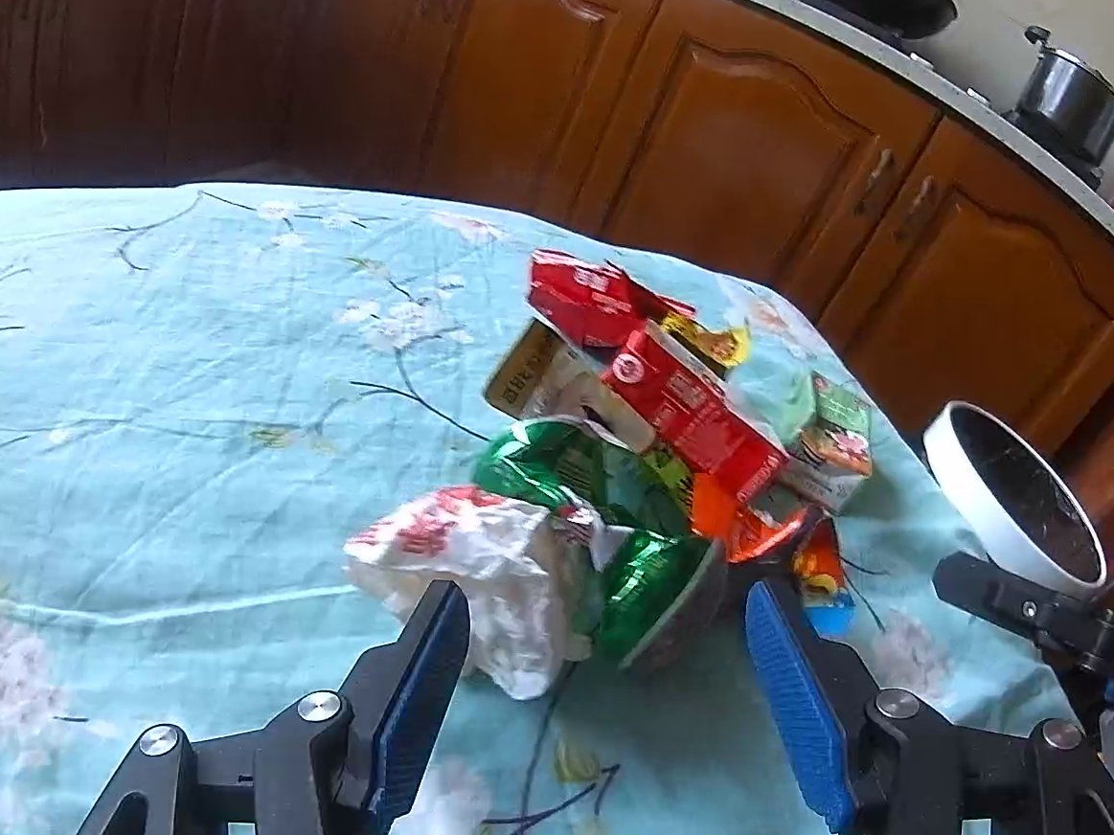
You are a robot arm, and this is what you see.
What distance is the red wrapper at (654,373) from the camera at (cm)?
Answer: 24.8 cm
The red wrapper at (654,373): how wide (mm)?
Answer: 33 mm
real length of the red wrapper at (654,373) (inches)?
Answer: 3.3 in
